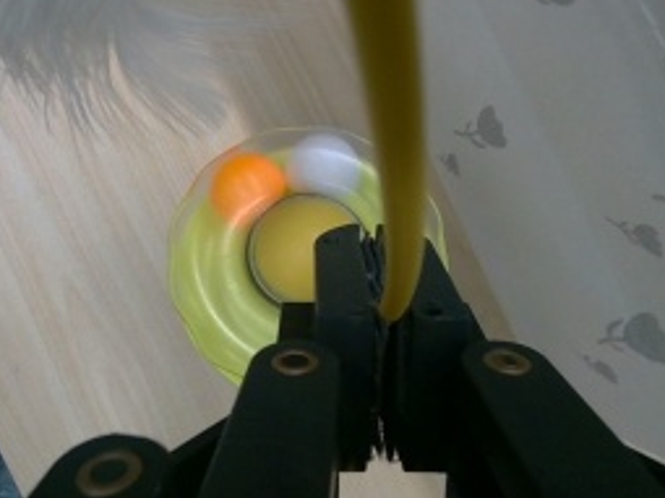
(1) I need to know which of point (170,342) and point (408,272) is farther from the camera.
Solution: Point (170,342)
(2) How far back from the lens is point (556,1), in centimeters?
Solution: Approx. 16.7 centimeters
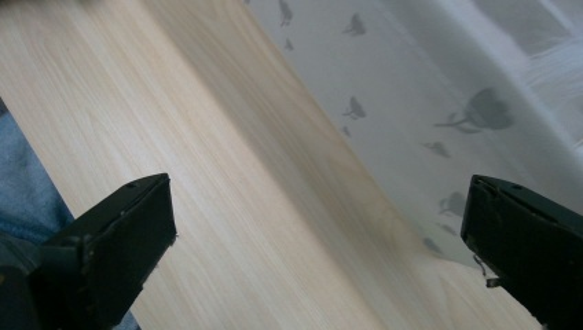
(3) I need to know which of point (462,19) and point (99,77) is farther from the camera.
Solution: Point (99,77)
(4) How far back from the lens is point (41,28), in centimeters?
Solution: Approx. 32.9 centimeters
